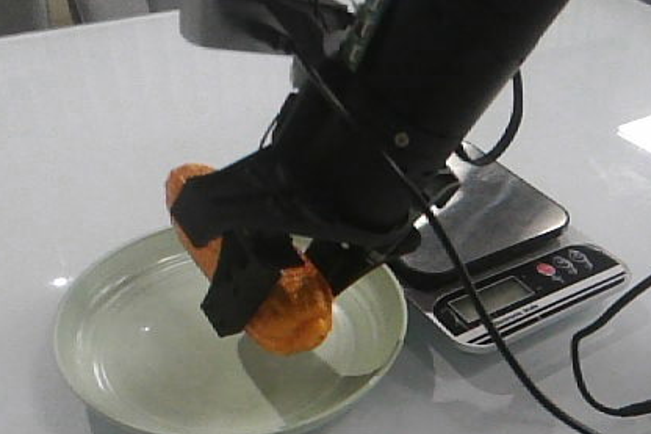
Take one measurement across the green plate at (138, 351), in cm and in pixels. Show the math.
Real size ≈ 18.2 cm
Opposite edges: (58, 316), (382, 374)
Size in the image = √((382 - 58)² + (374 - 316)²) = 329 px
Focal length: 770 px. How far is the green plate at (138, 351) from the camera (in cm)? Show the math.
Distance from the camera = focal length · real size / size in the image = 770 · 18.2 / 329 = 42.6 cm
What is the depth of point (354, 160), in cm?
32.0
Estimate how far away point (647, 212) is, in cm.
61.4
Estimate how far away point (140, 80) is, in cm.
74.2
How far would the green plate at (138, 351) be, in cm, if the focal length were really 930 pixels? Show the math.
Distance from the camera = focal length · real size / size in the image = 930 · 18.2 / 329 = 51.4 cm
